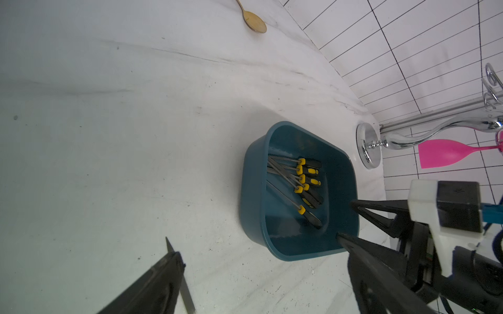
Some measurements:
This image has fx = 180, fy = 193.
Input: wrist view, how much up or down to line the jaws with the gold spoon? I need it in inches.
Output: 6.0 in up.
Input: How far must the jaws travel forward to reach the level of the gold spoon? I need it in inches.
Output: About 13.0 in.
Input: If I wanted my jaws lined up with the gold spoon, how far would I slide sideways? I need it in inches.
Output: 0.4 in to the left.
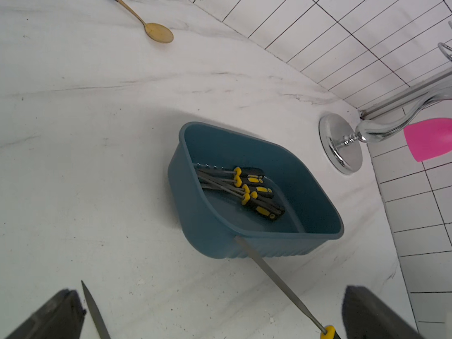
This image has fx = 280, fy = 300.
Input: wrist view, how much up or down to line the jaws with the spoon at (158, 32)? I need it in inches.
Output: 1.2 in up.
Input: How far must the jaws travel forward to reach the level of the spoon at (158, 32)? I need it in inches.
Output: About 16.7 in.
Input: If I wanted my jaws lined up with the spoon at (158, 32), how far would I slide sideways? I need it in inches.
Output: 2.9 in to the left.
